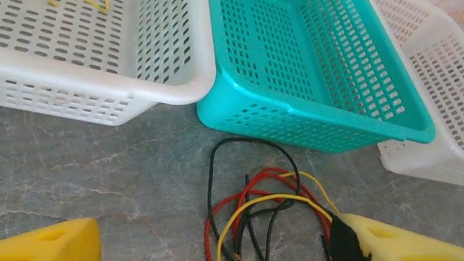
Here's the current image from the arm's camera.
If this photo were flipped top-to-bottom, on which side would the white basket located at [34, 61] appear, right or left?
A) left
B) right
A)
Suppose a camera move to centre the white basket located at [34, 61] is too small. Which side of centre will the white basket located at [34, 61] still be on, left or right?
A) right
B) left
B)
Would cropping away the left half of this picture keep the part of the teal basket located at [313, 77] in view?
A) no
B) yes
B)
